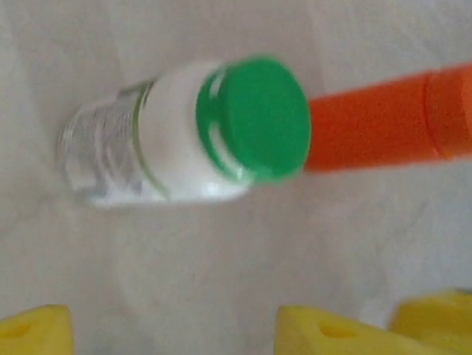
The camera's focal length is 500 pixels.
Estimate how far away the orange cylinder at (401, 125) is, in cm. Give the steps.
Actual size ≈ 4.7 cm
Opposite edges: (395, 80), (407, 163)
Size in pixels = √((407 − 395)² + (163 − 80)²) = 84 px
Distance from the camera = focal length × actual size ÷ size in pixels = 500 × 4.7 ÷ 84 = 28.0 cm
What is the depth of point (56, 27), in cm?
23.4
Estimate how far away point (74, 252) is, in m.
0.224
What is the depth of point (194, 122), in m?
0.157
